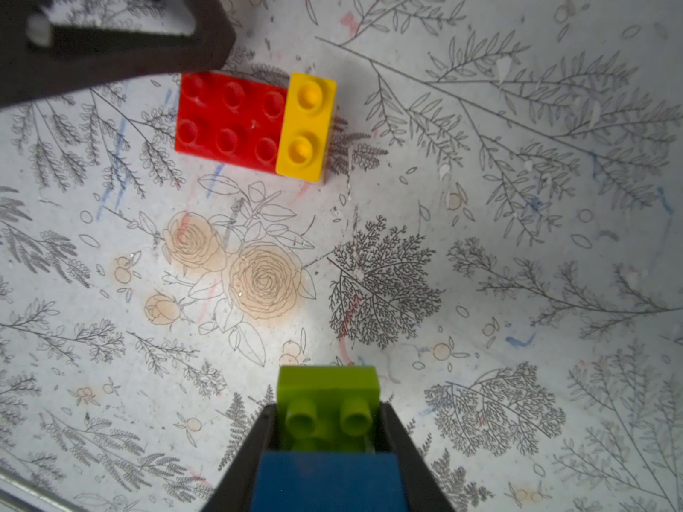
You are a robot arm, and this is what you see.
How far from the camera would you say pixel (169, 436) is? The depth is 0.161 m.
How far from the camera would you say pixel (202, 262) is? The depth is 0.144 m.
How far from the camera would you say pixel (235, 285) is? The depth is 0.146 m.
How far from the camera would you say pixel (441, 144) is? The depth is 0.136 m.
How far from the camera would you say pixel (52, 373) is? The depth is 0.154 m.
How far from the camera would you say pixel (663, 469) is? The depth is 0.167 m.
